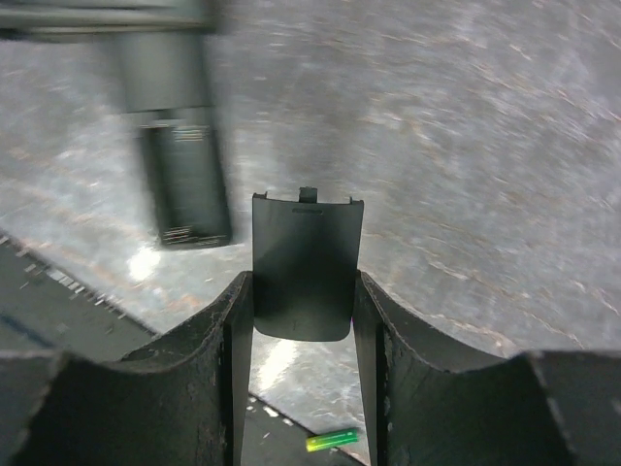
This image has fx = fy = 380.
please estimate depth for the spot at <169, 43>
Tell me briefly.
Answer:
Approximately 5.1 in.
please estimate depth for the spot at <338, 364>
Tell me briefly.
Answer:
Approximately 12.3 in.
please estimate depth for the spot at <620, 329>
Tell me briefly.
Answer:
Approximately 12.0 in.
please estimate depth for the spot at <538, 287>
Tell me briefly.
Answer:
Approximately 11.9 in.
